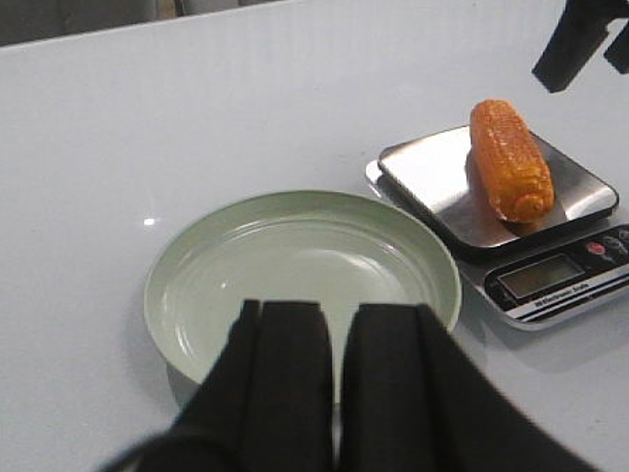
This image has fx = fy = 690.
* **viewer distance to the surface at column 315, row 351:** 10.1 centimetres
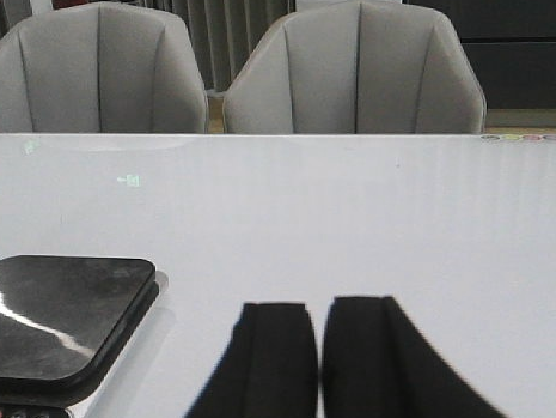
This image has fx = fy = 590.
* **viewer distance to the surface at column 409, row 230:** 58.5 centimetres
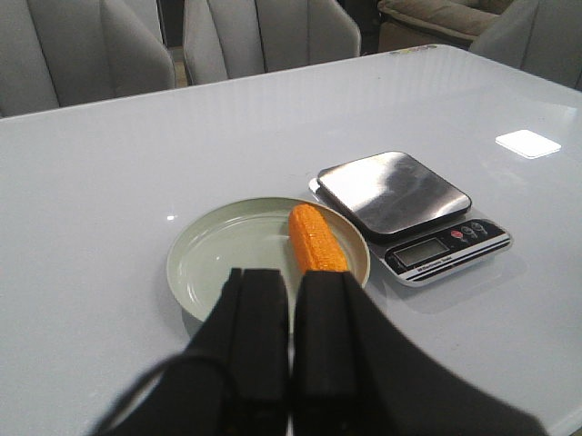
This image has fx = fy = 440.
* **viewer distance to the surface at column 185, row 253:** 45.3 centimetres
